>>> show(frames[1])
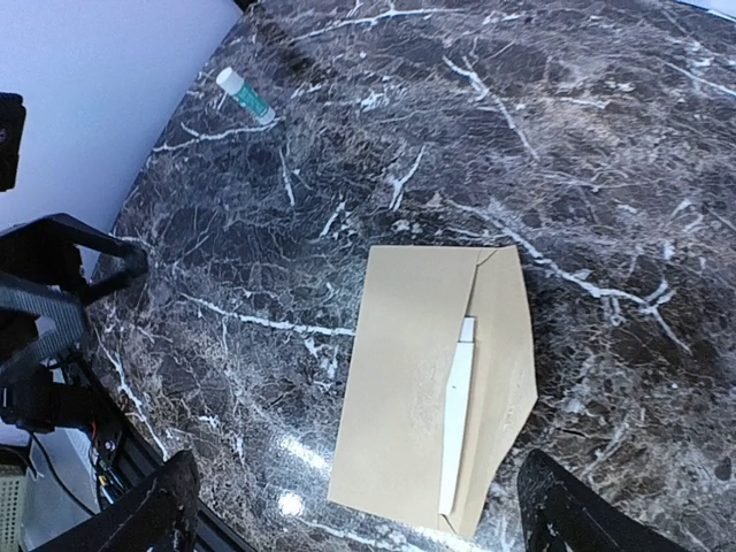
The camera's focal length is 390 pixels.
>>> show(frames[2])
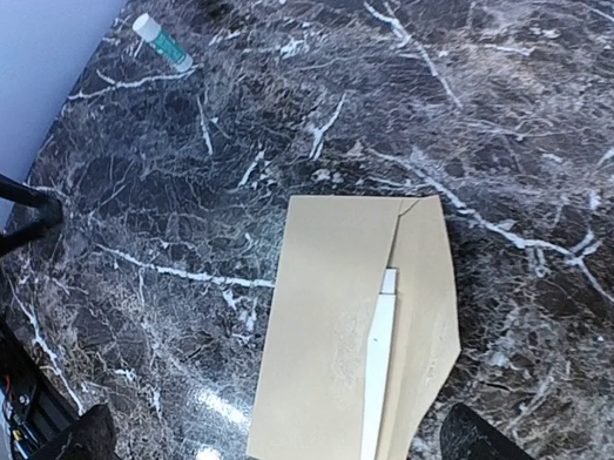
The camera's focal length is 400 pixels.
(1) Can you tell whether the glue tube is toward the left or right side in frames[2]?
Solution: left
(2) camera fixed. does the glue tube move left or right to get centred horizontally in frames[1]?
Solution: right
